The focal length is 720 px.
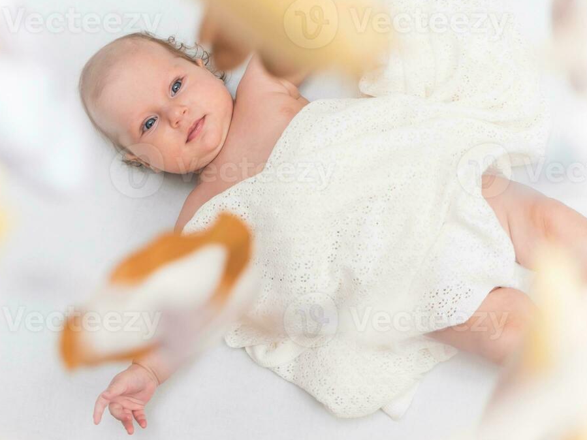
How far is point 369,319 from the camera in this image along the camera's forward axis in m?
0.85

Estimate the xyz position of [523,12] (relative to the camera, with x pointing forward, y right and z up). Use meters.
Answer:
(0.98, 0.32, 0.29)

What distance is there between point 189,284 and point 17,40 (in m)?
0.45

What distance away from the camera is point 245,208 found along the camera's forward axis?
90cm

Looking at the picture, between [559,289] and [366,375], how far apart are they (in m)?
0.25

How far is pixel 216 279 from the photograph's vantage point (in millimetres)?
901

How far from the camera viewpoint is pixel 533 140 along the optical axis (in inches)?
34.9

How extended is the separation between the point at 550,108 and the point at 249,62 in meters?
0.42

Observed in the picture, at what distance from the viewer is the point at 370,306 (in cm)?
85

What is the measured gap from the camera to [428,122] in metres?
0.88

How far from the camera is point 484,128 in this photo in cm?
88

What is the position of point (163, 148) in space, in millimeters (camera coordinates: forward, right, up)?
(922, -162, 90)

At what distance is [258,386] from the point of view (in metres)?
0.89

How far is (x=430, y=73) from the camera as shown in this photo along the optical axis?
927mm

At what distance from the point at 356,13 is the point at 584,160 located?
37 centimetres

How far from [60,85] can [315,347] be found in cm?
51

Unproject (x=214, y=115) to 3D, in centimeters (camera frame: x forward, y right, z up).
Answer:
(94, -10, 14)

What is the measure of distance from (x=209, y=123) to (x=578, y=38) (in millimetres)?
517
